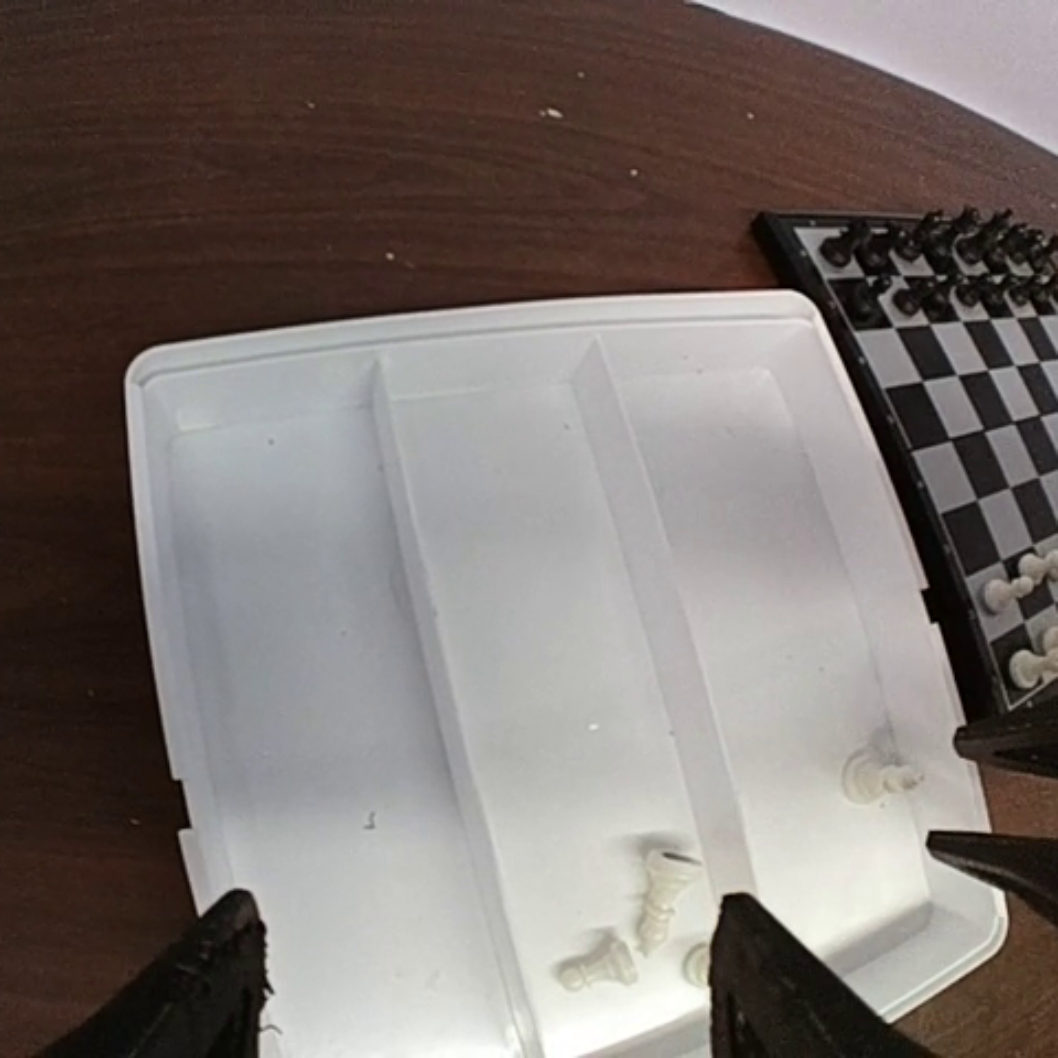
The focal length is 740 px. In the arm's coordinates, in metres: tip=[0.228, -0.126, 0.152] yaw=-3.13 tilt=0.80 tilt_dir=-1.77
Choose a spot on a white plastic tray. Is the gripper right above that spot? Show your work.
White plastic tray: pixel (534, 594)
Where the gripper would land: (399, 865)
Error right in the image ≈ 0.044 m
Error up in the image ≈ 0.092 m
Image right, in the arm's axes = (cos(yaw), sin(yaw)) = (cos(-3.13), sin(-3.13)) = (-1.000, -0.012)
Image up, in the arm's axes = (-sin(yaw), cos(yaw)) = (0.012, -1.000)
Move = error right · image right + error up · image up = 0.044 · (-1.000, -0.012) + 0.092 · (0.012, -1.000) = (-0.043, -0.093) m
New position = tip + move = (0.228, -0.126) + (-0.043, -0.093) = (0.185, -0.219) m
Distance to move = √((-0.043)² + (-0.093)²) = 0.102 m
Lined up (within 0.02 m)? 0.102 ≥ 0.02, so no
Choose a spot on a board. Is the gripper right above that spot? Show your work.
Board: pixel (1008, 435)
Where the gripper would land: (399, 865)
Error right in the image ≈ 0.305 m
Error up in the image ≈ 0.188 m
Image right, in the arm's axes = (cos(yaw), sin(yaw)) = (cos(-3.13), sin(-3.13)) = (-1.000, -0.012)
Image up, in the arm's axes = (-sin(yaw), cos(yaw)) = (0.012, -1.000)
Move = error right · image right + error up · image up = 0.305 · (-1.000, -0.012) + 0.188 · (0.012, -1.000) = (-0.303, -0.192) m
New position = tip + move = (0.228, -0.126) + (-0.303, -0.192) = (-0.075, -0.318) m
Distance to move = √((-0.303)² + (-0.192)²) = 0.359 m
Lined up (within 0.02 m)? 0.359 ≥ 0.02, so no
